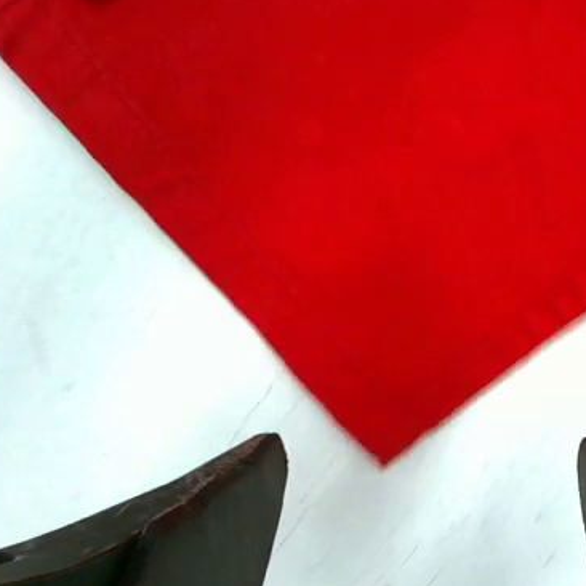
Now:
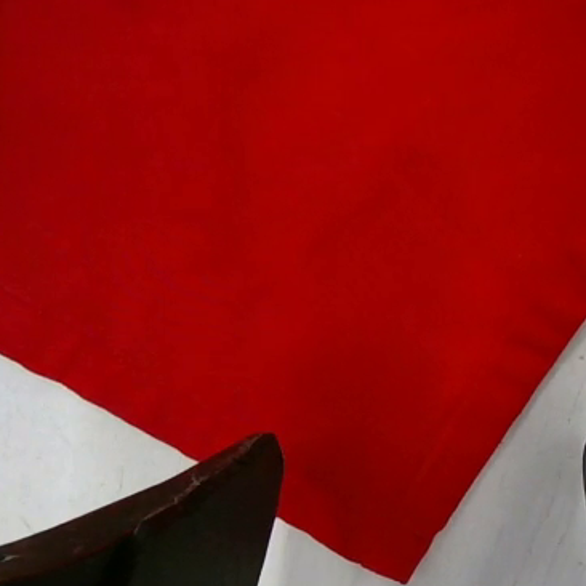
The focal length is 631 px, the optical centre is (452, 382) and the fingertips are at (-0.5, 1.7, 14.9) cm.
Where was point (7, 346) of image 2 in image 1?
[105, 154]
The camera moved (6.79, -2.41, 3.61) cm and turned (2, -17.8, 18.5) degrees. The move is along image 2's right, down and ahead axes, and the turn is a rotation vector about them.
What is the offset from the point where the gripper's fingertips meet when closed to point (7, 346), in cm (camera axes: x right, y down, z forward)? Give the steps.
Match in image 1: (105, 154)
Lens distortion: small
Without the rotation = (105, 154) rotated by (-2, 17.8, -18.5) degrees = (286, 281)
Parallax in x = 286 − 7 = 279 px
Pixels from centre = 286 − 452 = -166 px
Depth = (focal length × move right − pixels from centre × move ahead) / parallax = (631 × 6.79 − (-166) × 3.61) / 279 = (4284.49 − (-599.26)) / 279 = 4883.75 / 279 = 17.5 cm
Right of the camera ≈ -12.5 cm
Down from the camera ≈ -1.0 cm
From the fingertips = (right, down, depth) − fingertips = (-12.5, -1.0, 17.5) − (-0.5, 1.7, 14.9) = (-12.0, -2.7, 2.6) cm
If I closed now, would that point be between the fingertips? no
